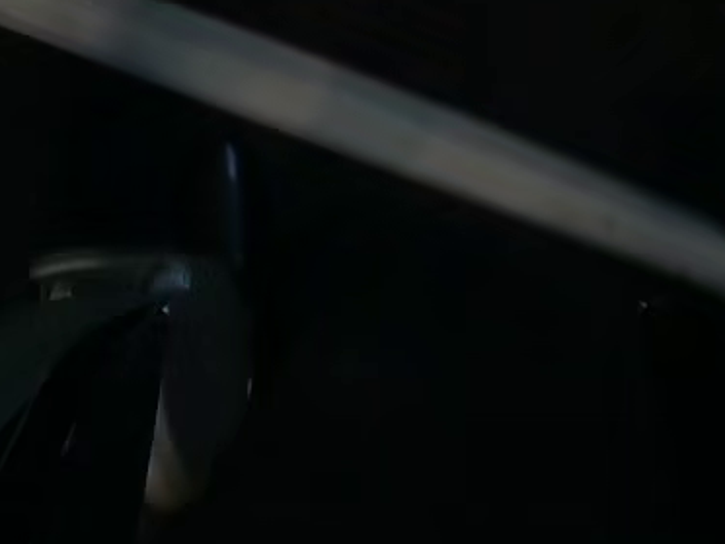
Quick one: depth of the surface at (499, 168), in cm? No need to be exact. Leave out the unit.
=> 62
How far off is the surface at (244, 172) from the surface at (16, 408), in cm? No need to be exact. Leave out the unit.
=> 57
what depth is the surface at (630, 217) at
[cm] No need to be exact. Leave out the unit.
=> 63
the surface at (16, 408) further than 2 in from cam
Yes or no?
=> yes
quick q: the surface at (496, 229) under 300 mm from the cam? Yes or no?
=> no
